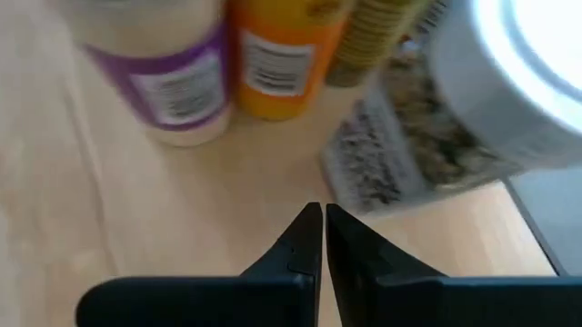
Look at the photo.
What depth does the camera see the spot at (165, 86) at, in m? 0.092 m.
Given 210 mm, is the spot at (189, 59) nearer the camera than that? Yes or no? Yes.
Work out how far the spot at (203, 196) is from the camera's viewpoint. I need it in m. 0.139 m.
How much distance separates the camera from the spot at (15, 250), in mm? 157 mm.
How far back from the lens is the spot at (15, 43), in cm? 19.1 cm.
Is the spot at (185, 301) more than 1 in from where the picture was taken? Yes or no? Yes.
